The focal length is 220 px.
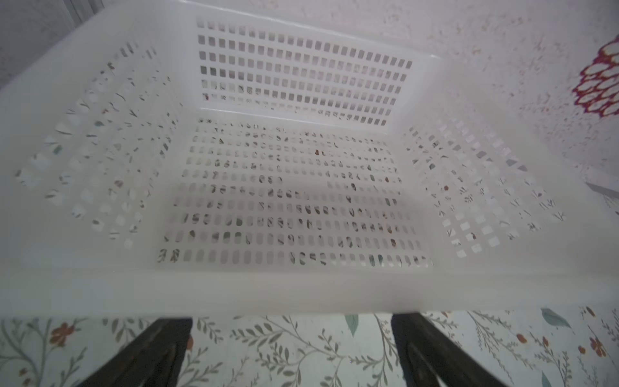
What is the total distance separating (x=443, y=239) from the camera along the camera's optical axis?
0.224 m

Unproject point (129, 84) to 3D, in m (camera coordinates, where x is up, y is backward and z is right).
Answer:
(0.077, -0.167, -0.124)

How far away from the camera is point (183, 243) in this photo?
19.2 cm

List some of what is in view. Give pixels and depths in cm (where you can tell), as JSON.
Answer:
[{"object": "white basket", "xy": [301, 291]}, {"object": "flowered table", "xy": [284, 352], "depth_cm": 17.0}]

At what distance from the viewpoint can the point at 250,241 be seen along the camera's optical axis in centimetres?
20.5

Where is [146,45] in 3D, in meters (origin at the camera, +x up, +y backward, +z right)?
(0.122, -0.192, -0.128)

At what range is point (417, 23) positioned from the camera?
0.276m

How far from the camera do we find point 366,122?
31.3 cm

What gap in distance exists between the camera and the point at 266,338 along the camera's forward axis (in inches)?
6.78

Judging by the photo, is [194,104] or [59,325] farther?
[194,104]

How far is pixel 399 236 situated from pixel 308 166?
0.421 ft

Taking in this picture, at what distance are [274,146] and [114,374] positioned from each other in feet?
0.789

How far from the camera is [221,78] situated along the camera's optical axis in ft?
0.847

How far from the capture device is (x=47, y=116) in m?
0.103

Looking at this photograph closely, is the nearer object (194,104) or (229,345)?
(229,345)

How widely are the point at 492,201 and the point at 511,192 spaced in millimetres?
15

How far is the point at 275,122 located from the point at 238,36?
100 millimetres

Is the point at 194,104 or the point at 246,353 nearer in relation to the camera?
the point at 246,353
